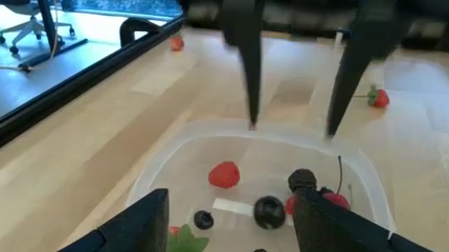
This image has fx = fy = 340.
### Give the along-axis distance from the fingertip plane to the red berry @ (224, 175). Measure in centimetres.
about 17.3 cm

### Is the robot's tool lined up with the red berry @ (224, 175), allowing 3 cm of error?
no

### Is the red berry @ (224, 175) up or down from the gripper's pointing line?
down

